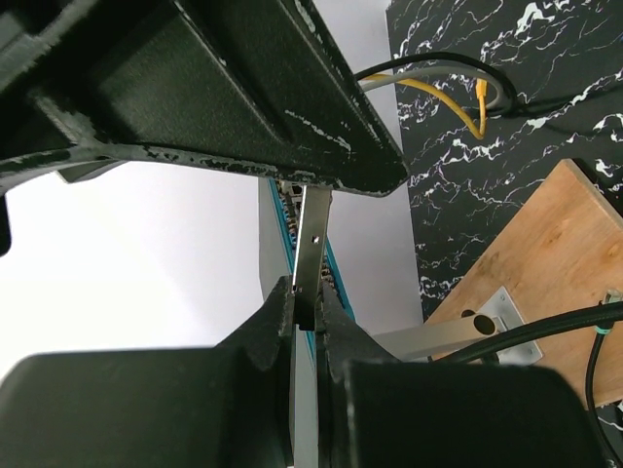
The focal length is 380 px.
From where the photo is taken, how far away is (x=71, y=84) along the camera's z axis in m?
0.091

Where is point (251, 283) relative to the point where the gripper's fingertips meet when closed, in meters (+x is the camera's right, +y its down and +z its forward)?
(-0.111, 0.065, 0.552)

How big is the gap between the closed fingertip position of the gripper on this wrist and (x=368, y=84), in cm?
23.7

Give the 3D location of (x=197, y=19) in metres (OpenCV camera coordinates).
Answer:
(-0.028, -0.053, 0.092)

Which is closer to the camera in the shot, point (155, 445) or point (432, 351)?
point (155, 445)

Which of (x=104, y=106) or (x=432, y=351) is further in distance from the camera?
(x=432, y=351)

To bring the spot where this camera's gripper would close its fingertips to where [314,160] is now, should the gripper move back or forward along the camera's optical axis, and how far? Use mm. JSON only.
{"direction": "back", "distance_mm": 44}

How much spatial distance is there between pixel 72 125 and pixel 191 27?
0.037 meters

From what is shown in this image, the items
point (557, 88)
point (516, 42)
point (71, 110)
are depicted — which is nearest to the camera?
point (71, 110)

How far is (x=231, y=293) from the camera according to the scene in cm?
69.2

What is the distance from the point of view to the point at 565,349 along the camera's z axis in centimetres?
42.1

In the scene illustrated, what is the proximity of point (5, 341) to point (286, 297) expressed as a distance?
0.715 metres

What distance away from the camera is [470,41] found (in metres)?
0.550

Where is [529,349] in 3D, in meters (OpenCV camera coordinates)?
(0.268, 0.139, 0.467)

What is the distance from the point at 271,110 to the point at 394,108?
2.492 feet

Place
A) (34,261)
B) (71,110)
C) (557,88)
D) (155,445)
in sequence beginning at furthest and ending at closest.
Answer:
1. (34,261)
2. (557,88)
3. (71,110)
4. (155,445)

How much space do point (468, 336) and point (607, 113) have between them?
276mm

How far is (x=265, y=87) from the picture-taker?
0.322 feet

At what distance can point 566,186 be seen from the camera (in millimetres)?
403

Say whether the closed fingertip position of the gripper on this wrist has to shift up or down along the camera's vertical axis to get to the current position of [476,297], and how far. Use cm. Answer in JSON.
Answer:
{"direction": "down", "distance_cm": 7.2}

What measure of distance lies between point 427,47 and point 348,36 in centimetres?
20.4

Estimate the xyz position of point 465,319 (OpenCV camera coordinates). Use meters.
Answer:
(0.192, 0.103, 0.475)

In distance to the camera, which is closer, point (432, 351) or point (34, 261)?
point (432, 351)

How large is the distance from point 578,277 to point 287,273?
0.309m

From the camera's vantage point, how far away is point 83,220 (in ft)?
2.143

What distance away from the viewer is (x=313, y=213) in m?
0.115

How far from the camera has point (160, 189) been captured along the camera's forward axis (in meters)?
0.684
